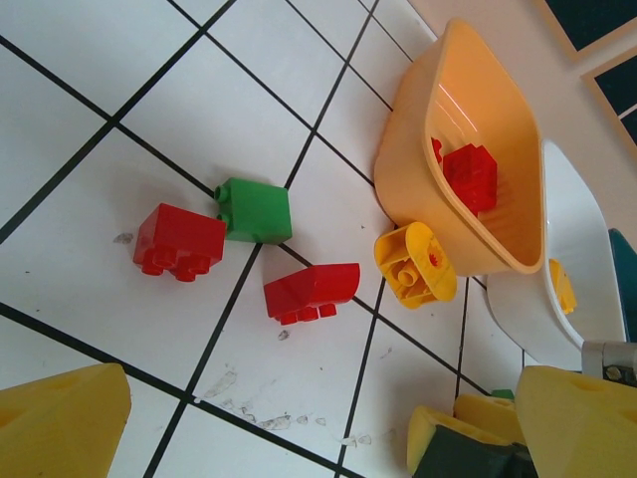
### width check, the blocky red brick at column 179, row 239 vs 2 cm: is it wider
yes

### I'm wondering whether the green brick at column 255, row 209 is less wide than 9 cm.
yes

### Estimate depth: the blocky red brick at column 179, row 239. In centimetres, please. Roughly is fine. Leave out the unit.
17

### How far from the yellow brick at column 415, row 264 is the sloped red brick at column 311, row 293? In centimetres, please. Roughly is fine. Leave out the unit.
10

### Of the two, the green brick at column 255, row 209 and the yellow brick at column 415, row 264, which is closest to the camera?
green brick

